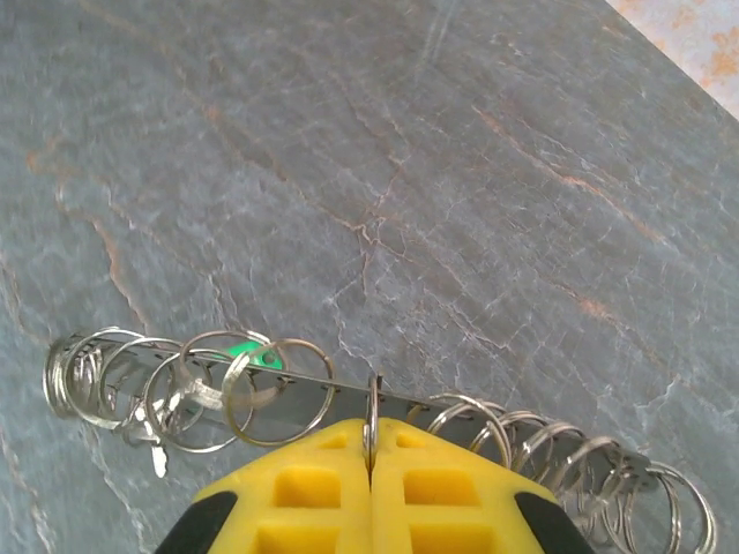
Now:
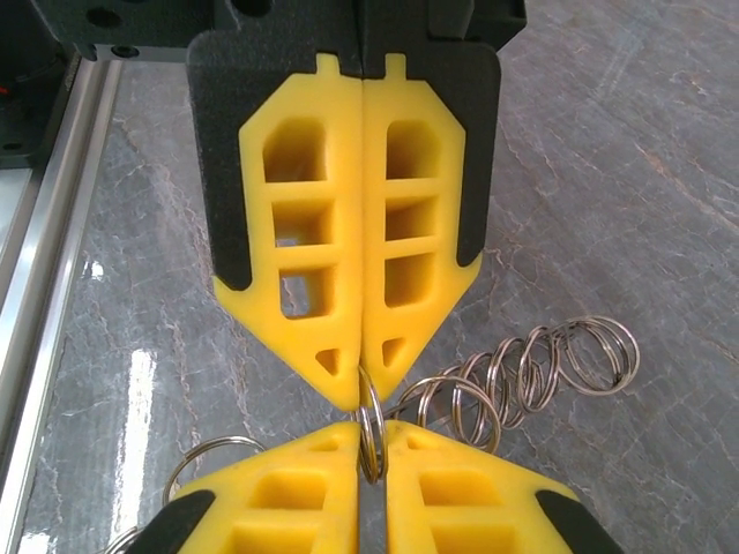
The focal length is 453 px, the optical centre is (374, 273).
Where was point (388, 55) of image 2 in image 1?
moved
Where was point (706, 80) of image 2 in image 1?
[519, 41]
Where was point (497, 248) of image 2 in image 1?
[361, 224]
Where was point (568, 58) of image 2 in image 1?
[399, 19]
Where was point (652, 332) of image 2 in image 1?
[512, 285]
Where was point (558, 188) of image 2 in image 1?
[410, 155]
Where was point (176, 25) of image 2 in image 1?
moved
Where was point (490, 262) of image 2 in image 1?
[357, 239]
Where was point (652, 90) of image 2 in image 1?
[478, 52]
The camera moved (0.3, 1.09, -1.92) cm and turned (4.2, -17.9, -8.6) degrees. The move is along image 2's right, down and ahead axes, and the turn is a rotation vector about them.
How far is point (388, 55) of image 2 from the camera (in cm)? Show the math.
In image 1: it moved, so can't triangulate
Depth ≈ 7.6 cm
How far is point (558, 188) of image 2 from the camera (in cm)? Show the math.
In image 1: (410, 155)
Lens distortion: small
Corrected for the turn = (410, 155) rotated by (-4.2, 17.9, 8.6) degrees = (575, 200)
Parallax in x = 575 - 558 = 17 px
Pixels from centre = 575 - 374 = 201 px
Depth = (focal length * move right - pixels from centre * move ahead) / parallax = (453 * 0.3 - 201 * (-1.92)) / 17 = (135.9 - (-385.92)) / 17 = 521.82 / 17 = 30.7 cm
